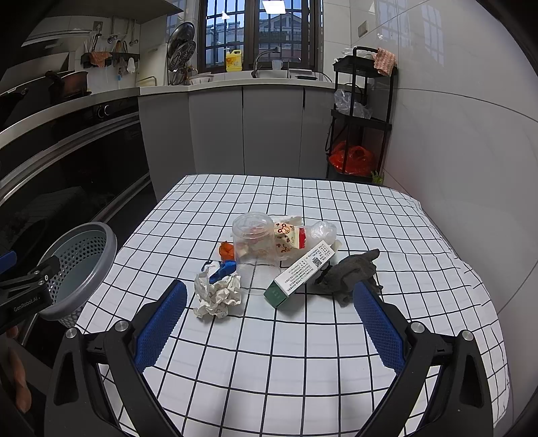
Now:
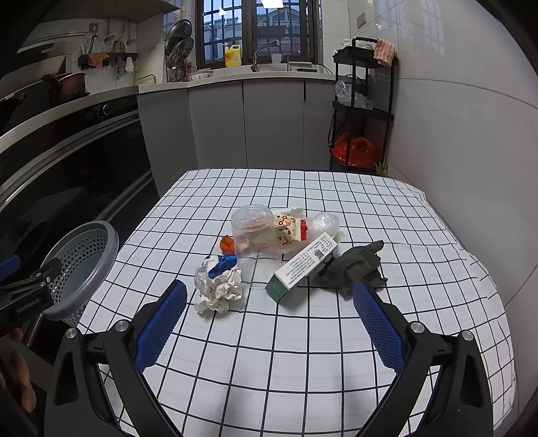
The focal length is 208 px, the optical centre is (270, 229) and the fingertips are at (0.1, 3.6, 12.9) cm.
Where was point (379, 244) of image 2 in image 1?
[375, 252]
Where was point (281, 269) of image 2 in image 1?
[280, 276]
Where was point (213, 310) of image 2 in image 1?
[212, 315]
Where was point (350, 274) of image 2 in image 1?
[347, 282]
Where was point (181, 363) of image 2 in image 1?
[180, 367]
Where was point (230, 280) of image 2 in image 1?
[230, 286]
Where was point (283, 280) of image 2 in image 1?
[282, 287]
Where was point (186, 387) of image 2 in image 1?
[185, 390]
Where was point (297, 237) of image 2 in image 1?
[296, 245]
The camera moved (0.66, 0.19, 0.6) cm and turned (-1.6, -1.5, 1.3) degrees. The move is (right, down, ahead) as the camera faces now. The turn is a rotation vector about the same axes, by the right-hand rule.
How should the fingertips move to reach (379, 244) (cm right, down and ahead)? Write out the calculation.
Match in image 1: (375, 252)
Lens distortion: too large to triangulate
Depth by eye ~ 26.3 cm
Right of the camera ~ 15.4 cm
Down from the camera ~ 2.1 cm
Offset = (right, down, depth) - fingertips = (15.4, 2.1, 26.3) - (0.1, 3.6, 12.9) = (15.3, -1.5, 13.4) cm
Would the fingertips close on that exact spot? no
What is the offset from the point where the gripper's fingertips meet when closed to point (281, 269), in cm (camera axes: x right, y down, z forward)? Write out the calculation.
Match in image 1: (280, 276)
Lens distortion: small
Corrected for the turn = (280, 276) rotated by (1.6, 1.5, -1.3) degrees = (286, 270)
Shift in x = 286 - 281 = 5 px, too small to triangulate
Depth by eye ~ 22.4 cm
Right of the camera = (x - centre x) * depth / focal length = (281 - 270) * 22.4 / 208 = 1.2 cm
Down from the camera = (y - centre y) * depth / focal length = (269 - 229) * 22.4 / 208 = 4.3 cm
Offset = (right, down, depth) - fingertips = (1.2, 4.3, 22.4) - (0.1, 3.6, 12.9) = (1.1, 0.7, 9.5) cm
Would the fingertips close on that exact spot? no
